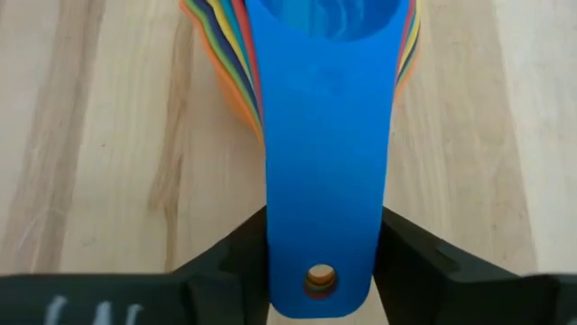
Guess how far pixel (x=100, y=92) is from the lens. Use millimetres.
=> 142 mm
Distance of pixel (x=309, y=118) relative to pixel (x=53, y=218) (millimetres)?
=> 128 mm
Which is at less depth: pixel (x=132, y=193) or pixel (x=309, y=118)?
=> pixel (x=309, y=118)
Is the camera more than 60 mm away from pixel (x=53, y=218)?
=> yes
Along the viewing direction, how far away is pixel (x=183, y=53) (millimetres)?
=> 152 mm
